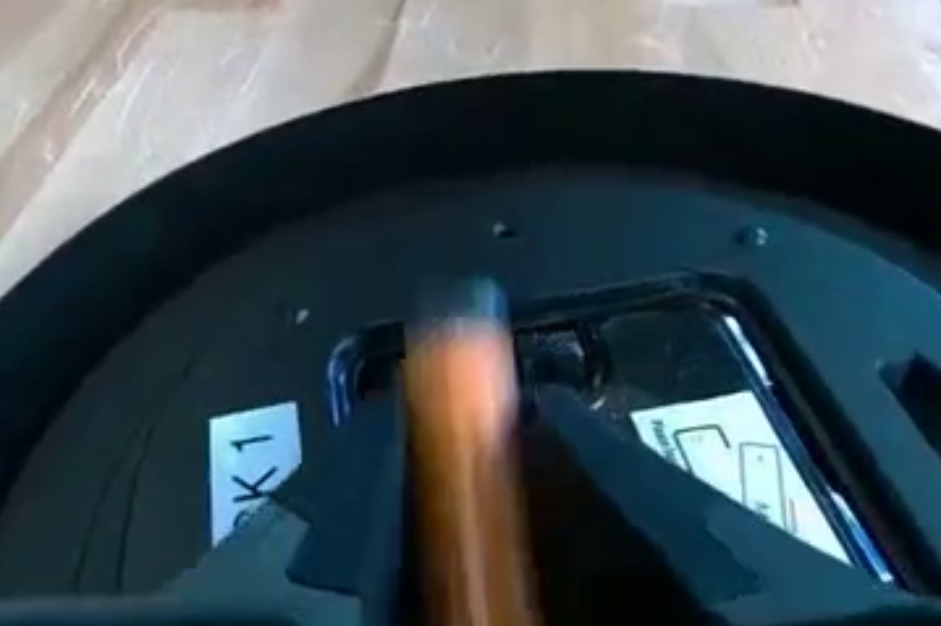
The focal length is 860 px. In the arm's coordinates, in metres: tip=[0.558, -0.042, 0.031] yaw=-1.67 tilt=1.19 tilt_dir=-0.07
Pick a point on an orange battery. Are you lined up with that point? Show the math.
Orange battery: pixel (462, 480)
Going straight down, the gripper lands at: (486, 433)
Offset right in the picture ≈ -0.003 m
Offset up in the picture ≈ -0.011 m
Picture right, in the arm's axes = (cos(yaw), sin(yaw)) = (cos(-1.67), sin(-1.67)) = (-0.099, -0.995)
Picture up, in the arm's axes = (-sin(yaw), cos(yaw)) = (0.995, -0.099)
Move = offset right · picture right + offset up · picture up = -0.003 · (-0.099, -0.995) + (-0.011) · (0.995, -0.099) = (-0.011, 0.004) m
Target = tip + move = (0.558, -0.042) + (-0.011, 0.004) = (0.547, -0.038) m
Length of the move = √((-0.011)² + 0.004²) = 0.012 m
Lined up (within 0.02 m)? 0.012 < 0.02, so yes
